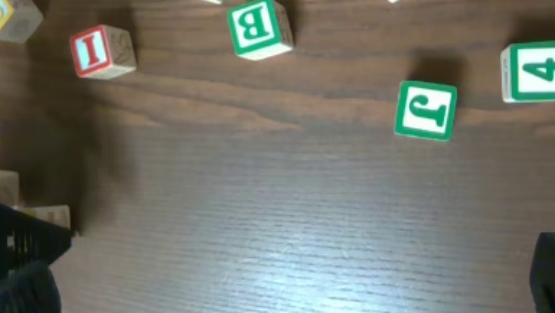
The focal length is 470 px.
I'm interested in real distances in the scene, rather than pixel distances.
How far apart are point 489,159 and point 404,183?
0.05 m

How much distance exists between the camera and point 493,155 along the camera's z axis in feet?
0.90

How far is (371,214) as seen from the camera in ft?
0.98

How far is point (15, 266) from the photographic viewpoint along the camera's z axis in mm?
304

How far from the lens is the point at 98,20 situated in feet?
1.15

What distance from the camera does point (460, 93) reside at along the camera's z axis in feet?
0.91

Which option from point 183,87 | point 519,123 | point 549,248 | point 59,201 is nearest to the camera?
point 549,248

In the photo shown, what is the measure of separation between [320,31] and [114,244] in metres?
0.22

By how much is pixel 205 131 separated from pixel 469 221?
18.1 centimetres

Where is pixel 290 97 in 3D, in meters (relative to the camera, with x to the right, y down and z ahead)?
(0.009, -0.039, 0.308)

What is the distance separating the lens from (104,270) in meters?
0.36

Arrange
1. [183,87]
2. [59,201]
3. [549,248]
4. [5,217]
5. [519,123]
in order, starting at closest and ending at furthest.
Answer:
[549,248] < [519,123] < [5,217] < [183,87] < [59,201]

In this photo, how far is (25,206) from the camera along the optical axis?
38.4 centimetres

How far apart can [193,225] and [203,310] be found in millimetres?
61

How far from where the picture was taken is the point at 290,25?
11.97 inches

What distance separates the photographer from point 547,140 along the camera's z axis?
10.43 inches

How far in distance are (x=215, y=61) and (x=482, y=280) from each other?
21.9 cm

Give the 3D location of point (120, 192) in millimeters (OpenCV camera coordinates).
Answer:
(-118, 27, 356)

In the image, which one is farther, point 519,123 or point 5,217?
point 5,217

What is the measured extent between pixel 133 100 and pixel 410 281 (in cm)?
22.9

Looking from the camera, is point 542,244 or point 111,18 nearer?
point 542,244

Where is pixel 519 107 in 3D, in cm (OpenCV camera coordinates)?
(14.0, -2.8, 26.7)

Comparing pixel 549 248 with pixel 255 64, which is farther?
pixel 255 64
